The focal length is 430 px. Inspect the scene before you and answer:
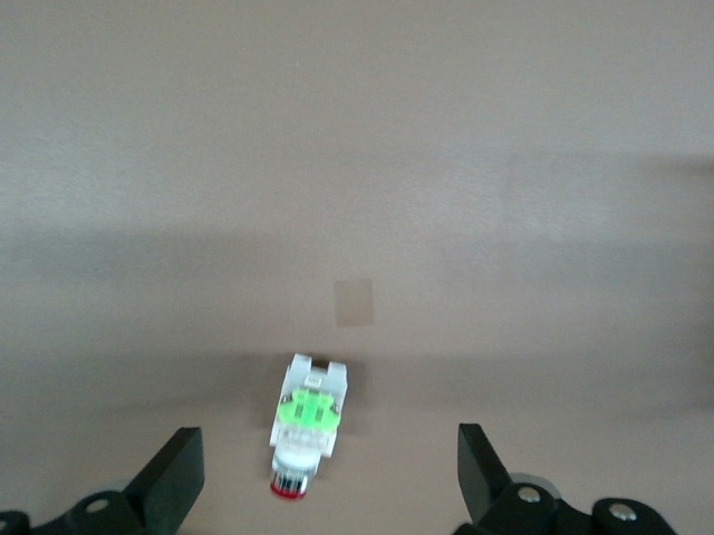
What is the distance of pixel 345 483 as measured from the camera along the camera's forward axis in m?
0.283

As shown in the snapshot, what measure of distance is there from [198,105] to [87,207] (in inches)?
3.47

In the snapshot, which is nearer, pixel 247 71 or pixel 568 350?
pixel 247 71

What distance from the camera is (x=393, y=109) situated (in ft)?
0.859

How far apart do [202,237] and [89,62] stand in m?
0.116

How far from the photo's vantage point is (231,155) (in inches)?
10.07

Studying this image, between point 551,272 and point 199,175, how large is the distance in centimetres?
22.9

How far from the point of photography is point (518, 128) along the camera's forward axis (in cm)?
27.0

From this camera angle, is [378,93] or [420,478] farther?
[420,478]

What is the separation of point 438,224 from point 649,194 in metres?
0.144

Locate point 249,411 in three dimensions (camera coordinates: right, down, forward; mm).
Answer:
(-70, 88, 272)

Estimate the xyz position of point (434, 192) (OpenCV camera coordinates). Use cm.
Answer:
(4.6, -5.0, 26.9)

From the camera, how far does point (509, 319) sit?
0.926 ft

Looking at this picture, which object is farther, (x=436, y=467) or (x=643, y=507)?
(x=436, y=467)

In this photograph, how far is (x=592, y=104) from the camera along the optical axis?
0.273 m

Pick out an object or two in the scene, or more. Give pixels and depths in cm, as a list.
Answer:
- red button (307, 424): 24.9 cm

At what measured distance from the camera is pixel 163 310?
26.1 cm

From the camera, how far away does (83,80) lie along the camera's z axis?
244 millimetres
